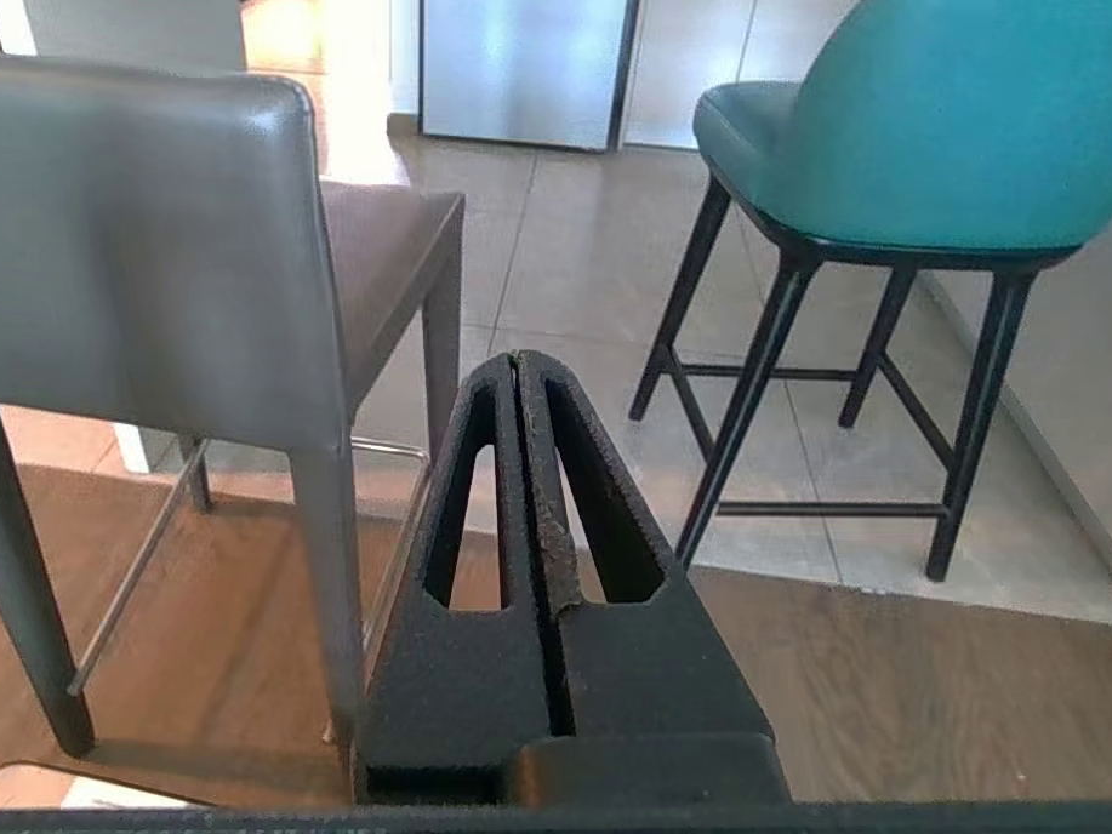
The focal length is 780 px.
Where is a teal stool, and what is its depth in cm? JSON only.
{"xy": [934, 120], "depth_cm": 73.9}
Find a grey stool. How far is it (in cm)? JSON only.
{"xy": [73, 240], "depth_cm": 50.2}
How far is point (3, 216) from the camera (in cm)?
50.1
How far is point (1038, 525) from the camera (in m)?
1.28
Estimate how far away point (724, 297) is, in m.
1.86
